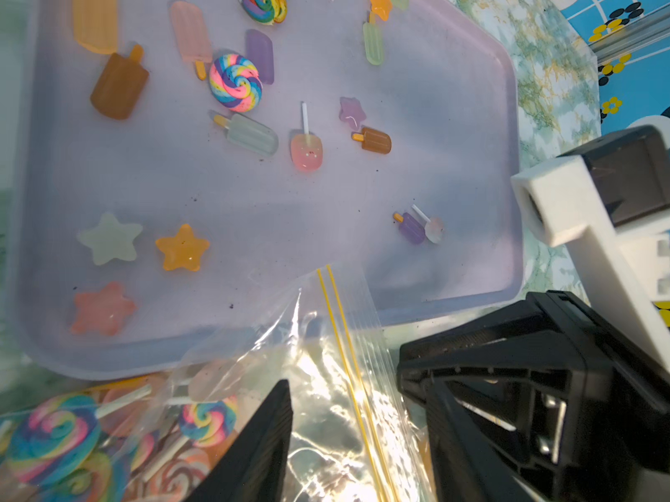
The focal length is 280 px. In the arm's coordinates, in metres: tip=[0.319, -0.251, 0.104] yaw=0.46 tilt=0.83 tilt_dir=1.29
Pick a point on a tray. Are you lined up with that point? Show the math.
Tray: pixel (155, 168)
Spot straight below the gripper: (266, 341)
Offset right in the picture ~ -0.060 m
Offset up in the picture ~ 0.087 m
Picture right, in the arm's axes = (cos(yaw), sin(yaw)) = (cos(0.46), sin(0.46)) = (0.896, 0.444)
Picture up, in the arm's axes = (-sin(yaw), cos(yaw)) = (-0.444, 0.896)
Move = offset right * picture right + offset up * picture up = -0.060 * (0.896, 0.444) + 0.087 * (-0.444, 0.896) = (-0.092, 0.051) m
New position = tip + move = (0.319, -0.251) + (-0.092, 0.051) = (0.227, -0.200) m
Distance to move = sqrt((-0.092)**2 + 0.051**2) = 0.105 m
Lined up (within 0.02 m)? 0.105 >= 0.02, so no
